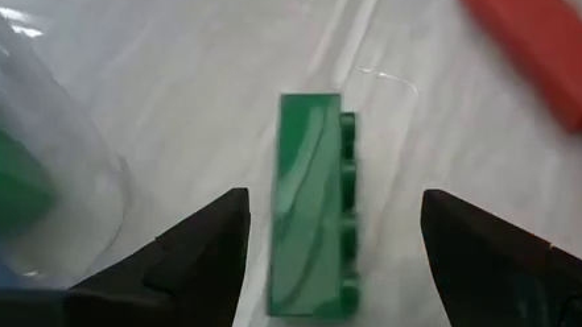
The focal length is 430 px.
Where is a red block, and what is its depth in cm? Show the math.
Position in the image: (581, 75)
Endpoints: (512, 61), (576, 10)
Apparent size = sqrt((576 - 512)**2 + (61 - 10)**2) = 82 px
Physical size ~ 2.7 cm
Distance = focal length * physical size / apparent size = 430 * 2.7 / 82 = 14.2 cm
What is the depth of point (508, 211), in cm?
13.9
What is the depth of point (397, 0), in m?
0.19
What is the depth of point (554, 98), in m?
0.14
